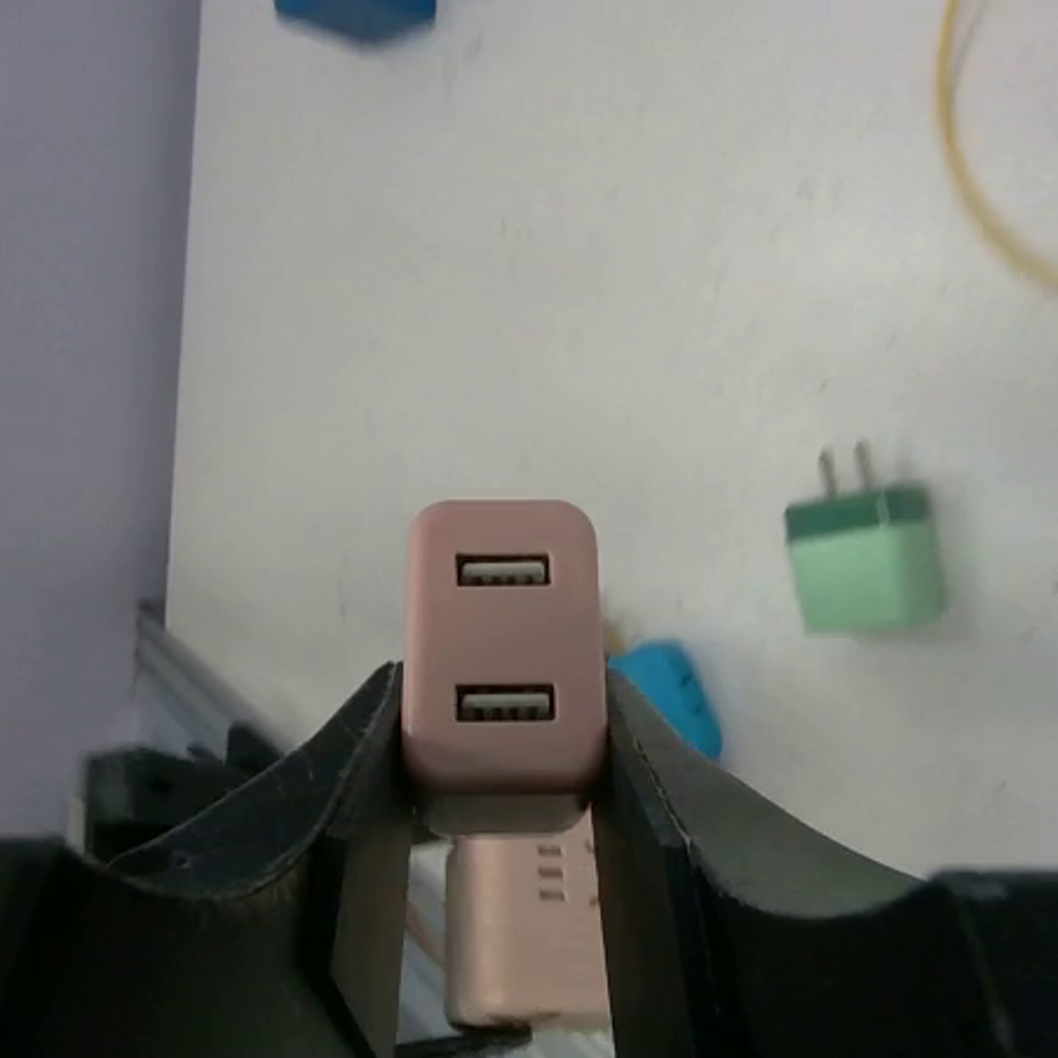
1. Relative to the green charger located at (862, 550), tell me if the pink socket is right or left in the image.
left
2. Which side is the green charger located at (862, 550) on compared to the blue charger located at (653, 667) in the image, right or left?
right
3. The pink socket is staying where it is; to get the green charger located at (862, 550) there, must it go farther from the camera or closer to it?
closer
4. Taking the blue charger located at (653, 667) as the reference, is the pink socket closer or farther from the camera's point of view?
closer
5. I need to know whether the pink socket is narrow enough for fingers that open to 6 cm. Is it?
Yes.
